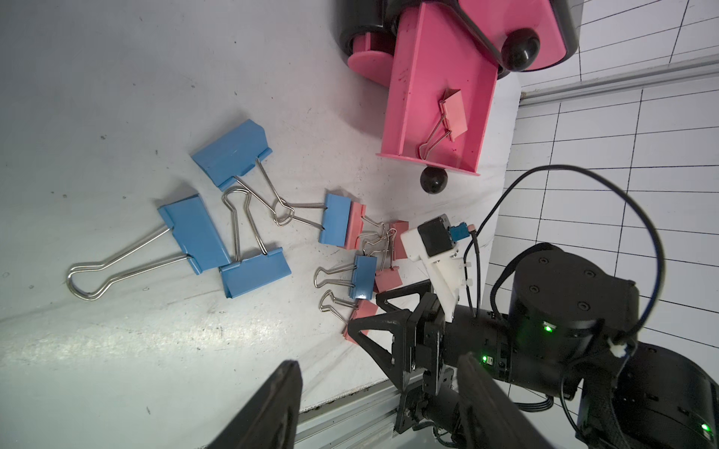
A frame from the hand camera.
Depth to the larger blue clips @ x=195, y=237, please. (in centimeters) It's 17.8 cm away.
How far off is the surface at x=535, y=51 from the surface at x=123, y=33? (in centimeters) approx 30.0 cm
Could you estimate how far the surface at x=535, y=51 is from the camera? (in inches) 8.6 in or so.
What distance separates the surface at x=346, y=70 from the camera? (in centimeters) Roughly 27.0 cm from the viewpoint.
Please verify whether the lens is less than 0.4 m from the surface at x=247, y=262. Yes
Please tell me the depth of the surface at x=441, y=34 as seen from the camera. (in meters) Approximately 0.244 m.
